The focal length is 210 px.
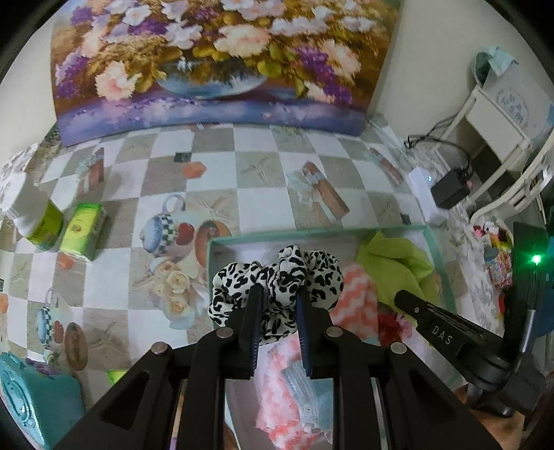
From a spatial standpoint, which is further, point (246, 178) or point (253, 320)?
point (246, 178)

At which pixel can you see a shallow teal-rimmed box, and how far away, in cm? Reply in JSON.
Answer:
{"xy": [312, 233], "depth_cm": 20.6}

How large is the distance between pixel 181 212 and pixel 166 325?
0.398 ft

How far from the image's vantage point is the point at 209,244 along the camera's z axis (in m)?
0.175

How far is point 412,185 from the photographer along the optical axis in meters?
0.342

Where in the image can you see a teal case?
[31, 398]

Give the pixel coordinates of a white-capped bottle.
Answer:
(38, 222)

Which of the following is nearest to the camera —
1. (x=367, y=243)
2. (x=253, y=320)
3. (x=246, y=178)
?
(x=253, y=320)

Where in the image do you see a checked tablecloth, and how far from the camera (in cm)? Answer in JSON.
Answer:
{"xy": [260, 173], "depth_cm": 26.3}

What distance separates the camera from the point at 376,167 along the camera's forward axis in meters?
0.329

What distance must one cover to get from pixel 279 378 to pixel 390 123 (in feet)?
1.914

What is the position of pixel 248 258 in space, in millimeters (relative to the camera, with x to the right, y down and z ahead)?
(-27, 20, 207)

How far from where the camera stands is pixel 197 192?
233mm

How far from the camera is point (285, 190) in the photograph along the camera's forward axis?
25.8cm

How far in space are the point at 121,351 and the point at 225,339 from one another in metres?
0.163

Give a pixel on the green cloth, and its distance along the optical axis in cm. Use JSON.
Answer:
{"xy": [395, 260], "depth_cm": 20.1}

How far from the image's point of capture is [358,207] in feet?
0.895

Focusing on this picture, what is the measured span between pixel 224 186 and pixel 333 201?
13.9cm

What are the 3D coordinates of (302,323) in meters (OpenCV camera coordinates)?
(0.011, 0.037, 0.085)

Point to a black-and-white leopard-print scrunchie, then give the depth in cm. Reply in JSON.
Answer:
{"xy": [277, 280], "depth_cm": 11.4}

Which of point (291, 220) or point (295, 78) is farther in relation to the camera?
point (295, 78)

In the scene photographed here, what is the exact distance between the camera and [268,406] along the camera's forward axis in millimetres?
131

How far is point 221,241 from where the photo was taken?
0.600ft
